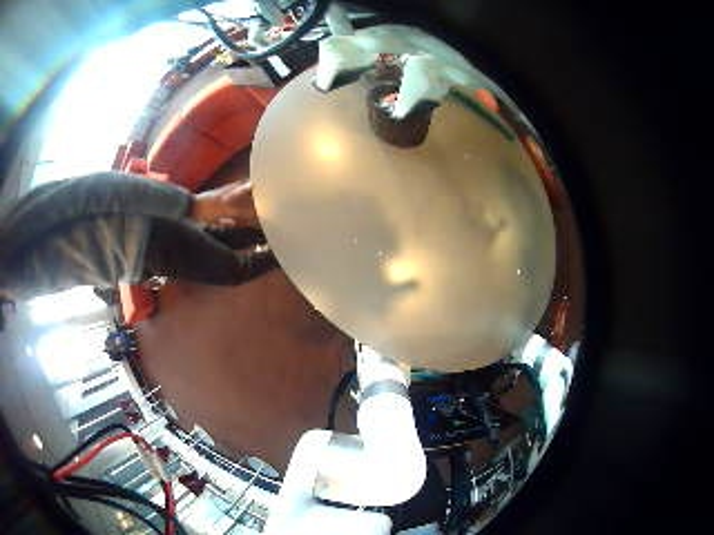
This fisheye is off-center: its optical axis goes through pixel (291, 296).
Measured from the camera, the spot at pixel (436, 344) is 24.5 centimeters away.
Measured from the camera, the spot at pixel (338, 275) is 30.4 centimeters away.
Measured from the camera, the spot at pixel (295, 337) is 124.2 centimeters away.
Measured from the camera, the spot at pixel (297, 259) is 33.0 centimeters away.
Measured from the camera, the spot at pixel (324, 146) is 26.1 centimeters away.
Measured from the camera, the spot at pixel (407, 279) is 25.4 centimeters away.
